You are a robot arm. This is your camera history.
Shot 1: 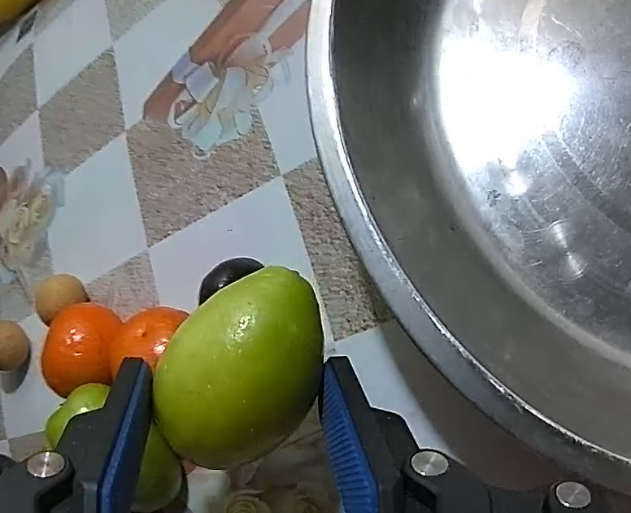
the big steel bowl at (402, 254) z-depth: 5 inches
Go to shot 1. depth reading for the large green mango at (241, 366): 4 inches
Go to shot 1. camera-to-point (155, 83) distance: 8 inches
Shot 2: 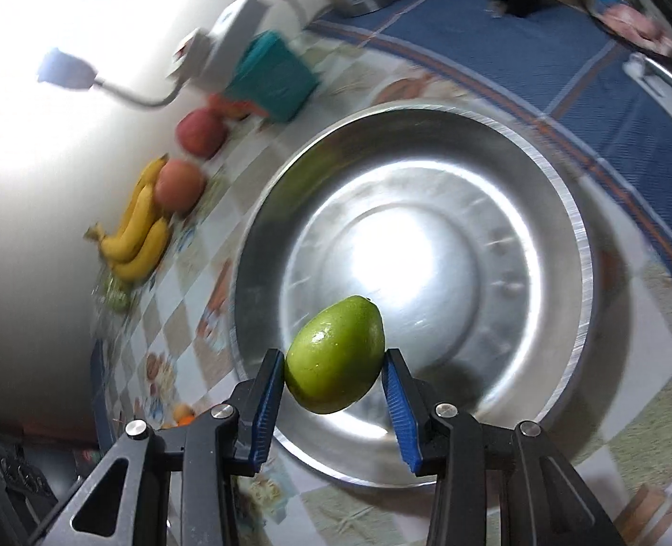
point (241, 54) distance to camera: 8 inches
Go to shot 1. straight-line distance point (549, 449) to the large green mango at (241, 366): 3 inches
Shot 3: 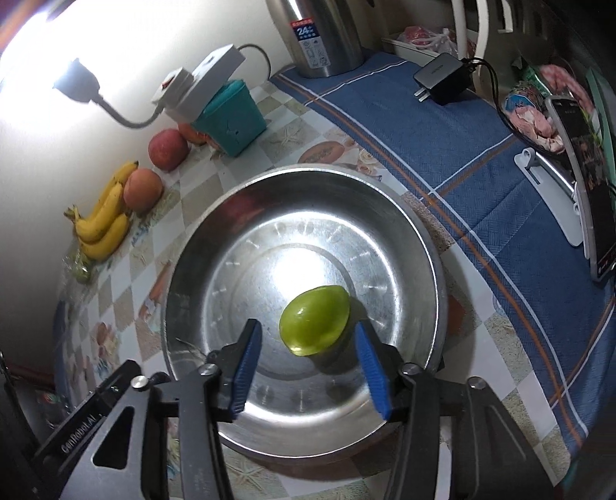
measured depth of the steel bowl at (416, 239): 6 inches
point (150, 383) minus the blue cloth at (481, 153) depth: -4 inches
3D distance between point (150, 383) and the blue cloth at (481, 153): 12 inches
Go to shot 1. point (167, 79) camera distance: 8 inches
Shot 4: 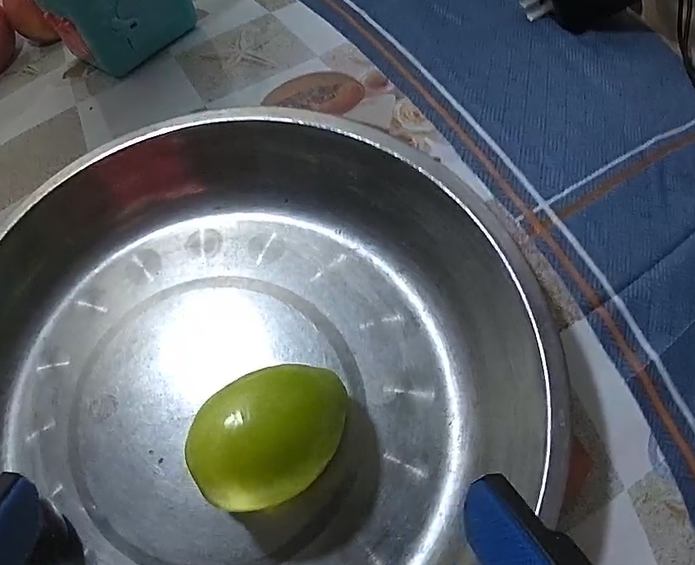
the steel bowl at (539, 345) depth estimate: 6 inches
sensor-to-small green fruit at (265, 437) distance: 5 inches
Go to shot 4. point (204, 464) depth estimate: 5 inches
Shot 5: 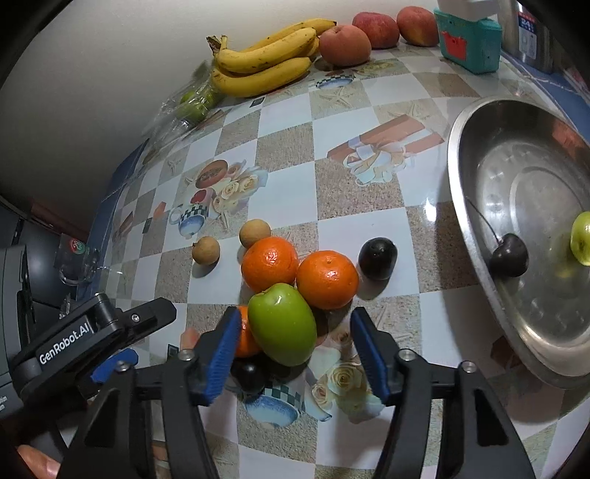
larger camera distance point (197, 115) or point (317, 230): point (197, 115)
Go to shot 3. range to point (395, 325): 6 inches
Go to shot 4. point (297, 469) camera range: 5 inches
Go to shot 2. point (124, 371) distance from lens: 16 inches
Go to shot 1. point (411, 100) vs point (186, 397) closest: point (186, 397)
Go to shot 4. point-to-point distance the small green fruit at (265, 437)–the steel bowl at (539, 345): 3 inches
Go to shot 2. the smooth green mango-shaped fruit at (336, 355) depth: 4 inches
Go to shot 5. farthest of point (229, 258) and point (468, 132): point (229, 258)
